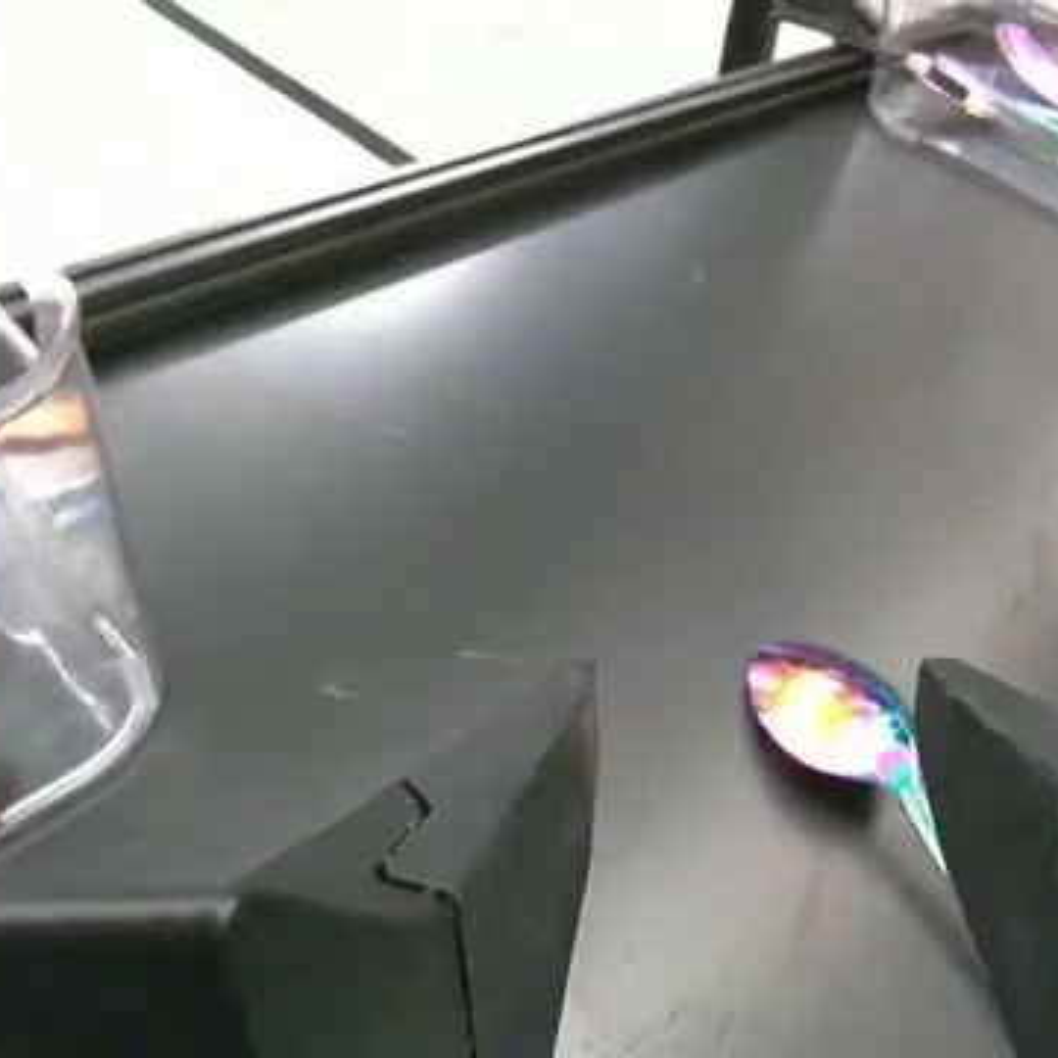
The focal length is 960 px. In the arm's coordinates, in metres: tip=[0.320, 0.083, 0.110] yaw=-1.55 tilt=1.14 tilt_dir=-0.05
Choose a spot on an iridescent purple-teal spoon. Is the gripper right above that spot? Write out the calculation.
Iridescent purple-teal spoon: pixel (824, 715)
Where the gripper would land: (642, 1031)
Gap right in the picture: about 0.045 m
Gap up in the picture: about 0.077 m
Picture right, in the arm's axes = (cos(yaw), sin(yaw)) = (cos(-1.55), sin(-1.55)) = (0.021, -1.000)
Picture up, in the arm's axes = (-sin(yaw), cos(yaw)) = (1.000, 0.021)
Move = gap right * picture right + gap up * picture up = 0.045 * (0.021, -1.000) + 0.077 * (1.000, 0.021) = (0.078, -0.043) m
Goal = tip + move = (0.320, 0.083) + (0.078, -0.043) = (0.398, 0.040) m
Length of the move = sqrt(0.078^2 + (-0.043)^2) = 0.089 m
Lined up (within 0.02 m)? 0.089 >= 0.02, so no
